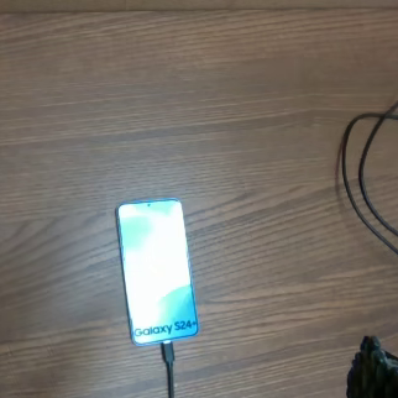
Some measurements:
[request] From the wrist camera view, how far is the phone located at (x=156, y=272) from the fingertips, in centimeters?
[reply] 35.9 centimeters
